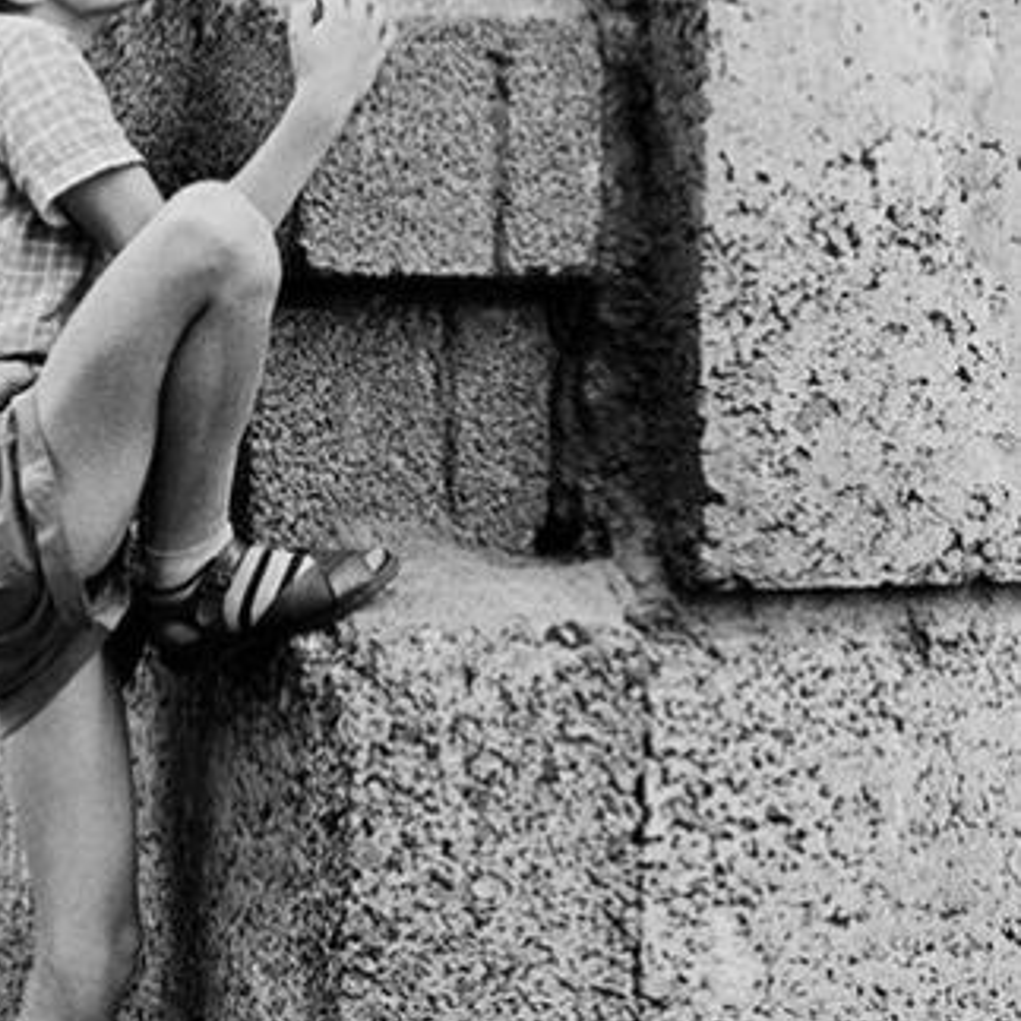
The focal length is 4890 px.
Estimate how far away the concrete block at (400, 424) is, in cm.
553.5
